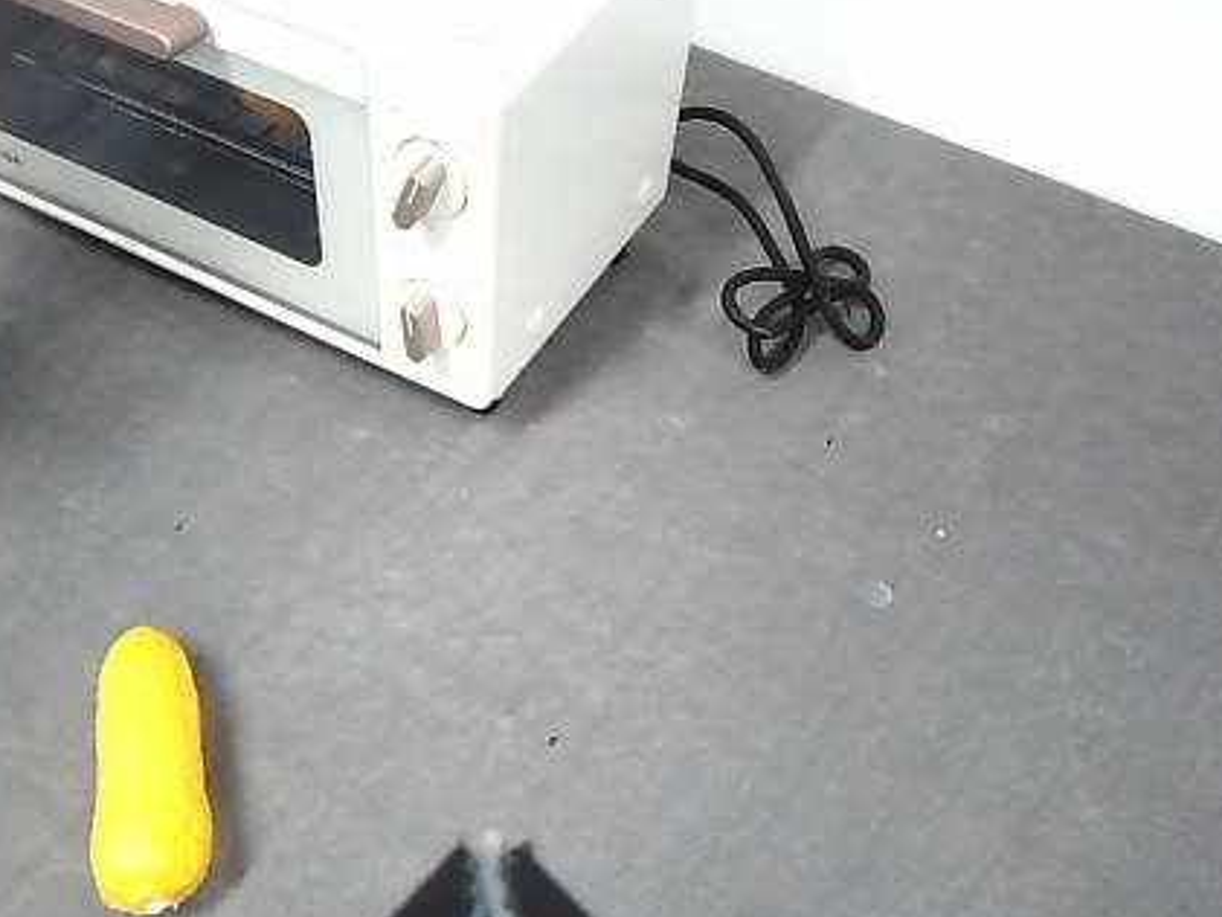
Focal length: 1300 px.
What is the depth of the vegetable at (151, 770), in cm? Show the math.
Physical span: about 4.2 cm
Edge pixels: (97, 770), (204, 770)
Apparent span = 204 - 97 = 107 px
Distance = focal length * physical span / apparent span = 1300 * 4.2 / 107 = 51.0 cm
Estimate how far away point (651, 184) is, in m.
0.718
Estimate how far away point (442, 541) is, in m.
0.642
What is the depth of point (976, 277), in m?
0.773
